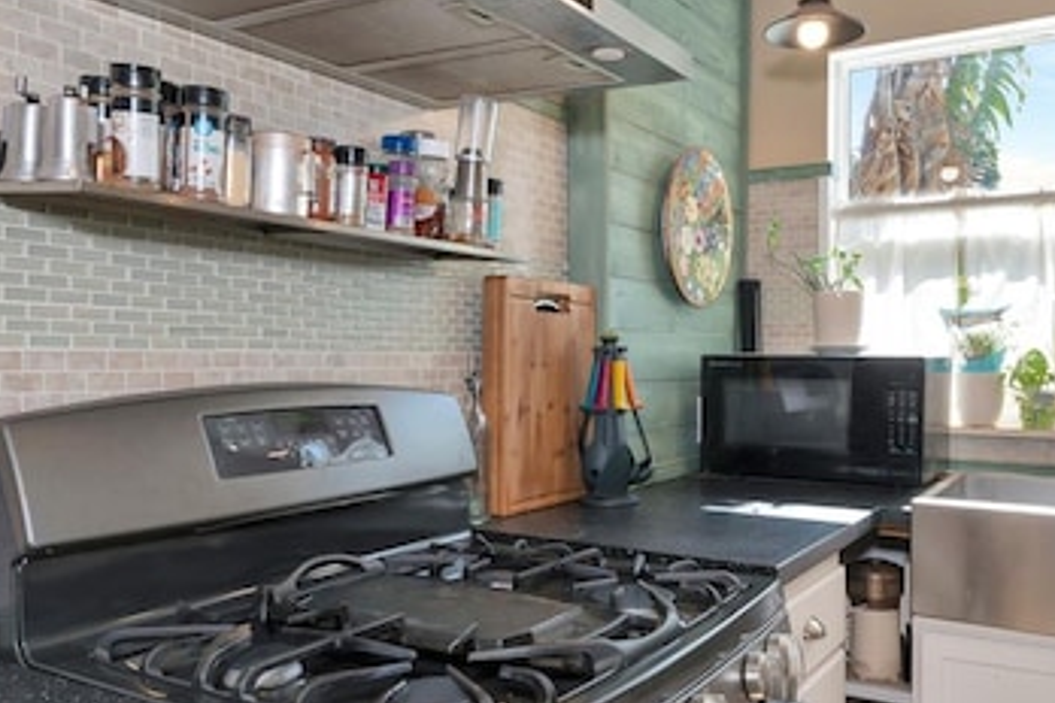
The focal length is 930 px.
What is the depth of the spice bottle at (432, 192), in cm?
161.7
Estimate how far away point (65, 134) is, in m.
1.089
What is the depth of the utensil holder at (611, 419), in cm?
204.7
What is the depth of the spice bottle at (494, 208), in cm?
180.0
